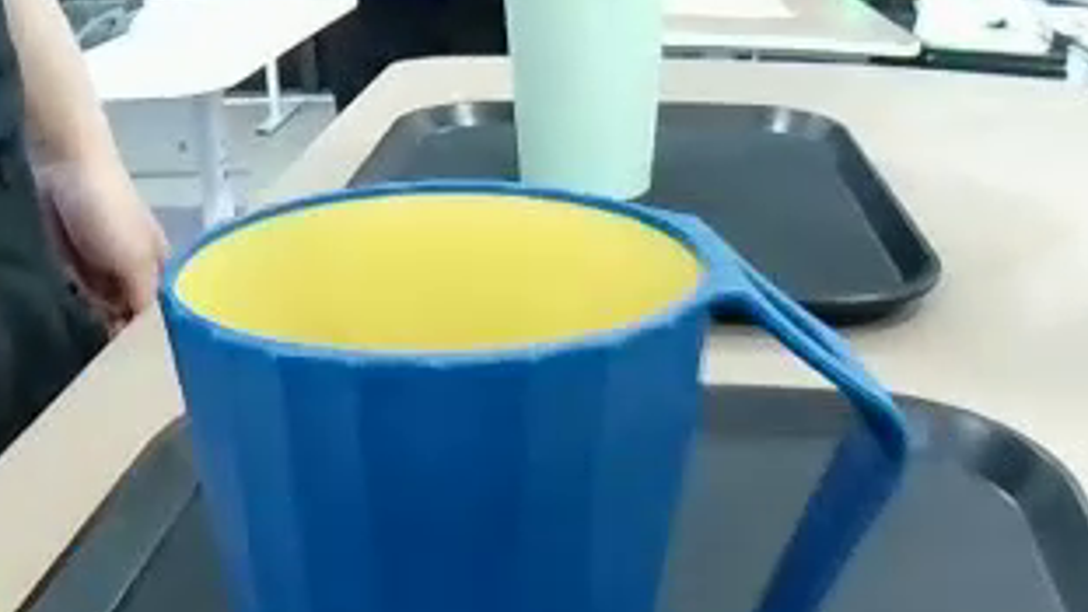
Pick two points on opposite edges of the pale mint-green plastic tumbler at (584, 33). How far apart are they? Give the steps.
Actual size ≈ 7.0 cm
Endpoints: (512, 33), (659, 33)
Size in pixels = 659 - 512 = 147 px
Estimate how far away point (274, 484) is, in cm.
16.2
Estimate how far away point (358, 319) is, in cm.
20.7
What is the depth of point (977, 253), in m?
0.525
